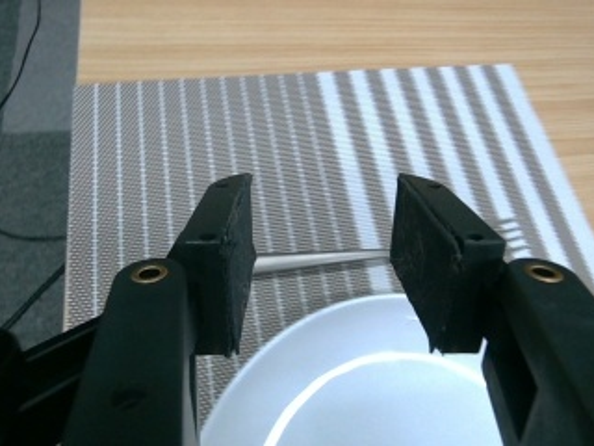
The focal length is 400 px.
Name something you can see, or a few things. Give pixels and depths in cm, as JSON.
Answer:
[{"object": "fork", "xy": [322, 261], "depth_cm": 21.1}]

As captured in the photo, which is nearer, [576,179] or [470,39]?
[576,179]

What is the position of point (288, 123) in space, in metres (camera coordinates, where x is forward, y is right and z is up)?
(0.247, -0.005, 0.061)

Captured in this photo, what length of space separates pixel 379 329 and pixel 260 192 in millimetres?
97

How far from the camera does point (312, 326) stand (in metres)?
0.186

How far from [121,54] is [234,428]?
22.6 cm

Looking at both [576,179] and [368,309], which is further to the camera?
[576,179]

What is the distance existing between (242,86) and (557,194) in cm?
21.1

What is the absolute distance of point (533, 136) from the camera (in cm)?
26.9

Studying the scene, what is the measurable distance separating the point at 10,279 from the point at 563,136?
0.966 metres

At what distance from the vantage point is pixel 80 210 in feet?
0.694

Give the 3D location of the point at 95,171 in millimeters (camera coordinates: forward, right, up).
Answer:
(220, -111, 28)

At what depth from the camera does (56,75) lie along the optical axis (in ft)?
3.372

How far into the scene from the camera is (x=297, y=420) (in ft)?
0.587

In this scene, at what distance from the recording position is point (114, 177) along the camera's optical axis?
22.0cm

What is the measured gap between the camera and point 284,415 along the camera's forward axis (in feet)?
0.587

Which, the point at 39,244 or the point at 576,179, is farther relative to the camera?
the point at 39,244

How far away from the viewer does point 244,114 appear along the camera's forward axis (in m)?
0.246
